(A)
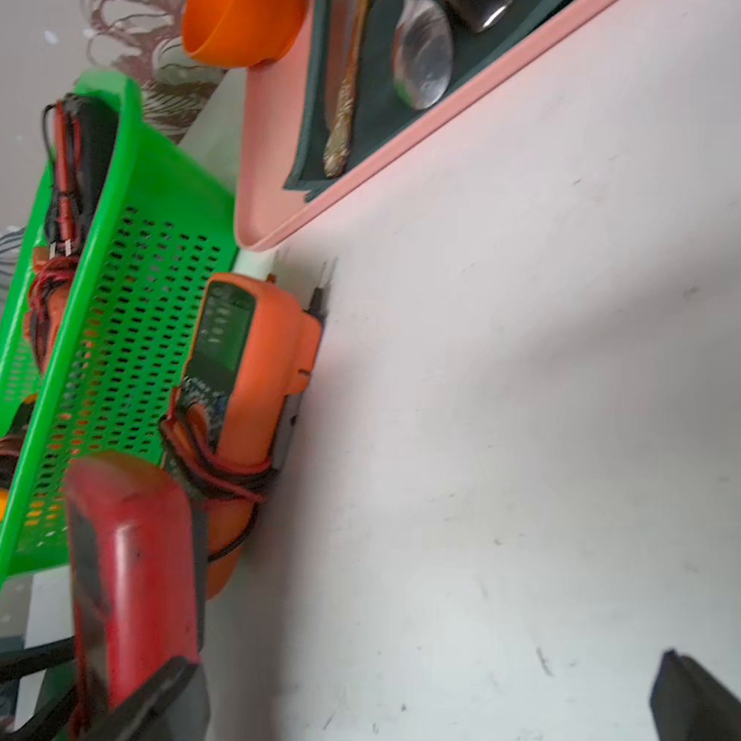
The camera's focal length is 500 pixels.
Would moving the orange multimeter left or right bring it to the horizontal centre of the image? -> right
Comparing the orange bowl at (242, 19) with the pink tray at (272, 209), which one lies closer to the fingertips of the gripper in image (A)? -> pink tray
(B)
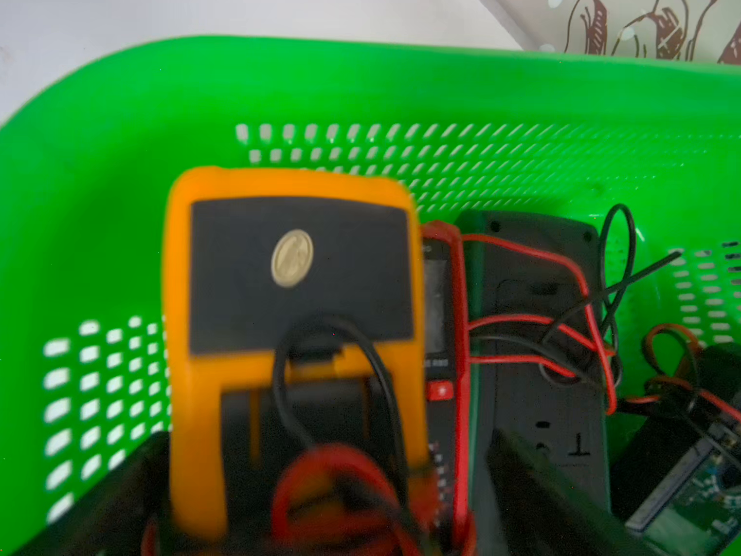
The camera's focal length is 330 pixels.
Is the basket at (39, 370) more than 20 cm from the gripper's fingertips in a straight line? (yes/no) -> No
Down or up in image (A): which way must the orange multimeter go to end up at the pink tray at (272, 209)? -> up
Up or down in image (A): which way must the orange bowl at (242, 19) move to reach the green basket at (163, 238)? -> down
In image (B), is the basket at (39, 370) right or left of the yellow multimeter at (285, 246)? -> left
